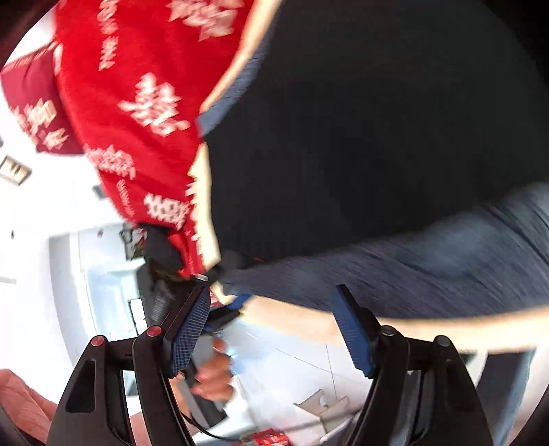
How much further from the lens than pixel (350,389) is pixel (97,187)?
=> 471 mm.
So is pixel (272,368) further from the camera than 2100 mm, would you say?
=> No.
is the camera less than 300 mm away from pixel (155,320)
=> Yes.
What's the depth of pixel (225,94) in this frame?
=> 335 mm.
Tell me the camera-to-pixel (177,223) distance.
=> 1337 mm.
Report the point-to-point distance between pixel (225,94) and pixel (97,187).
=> 1586 mm.
